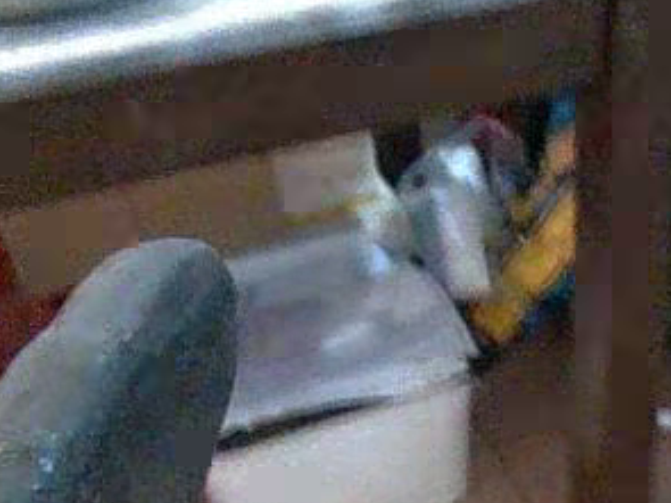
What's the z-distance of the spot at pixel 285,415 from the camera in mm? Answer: Somewhere near 970 millimeters.
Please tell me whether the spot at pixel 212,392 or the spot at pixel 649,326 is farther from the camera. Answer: The spot at pixel 649,326 is farther.
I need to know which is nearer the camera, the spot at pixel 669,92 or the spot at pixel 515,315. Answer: Looks like the spot at pixel 669,92.
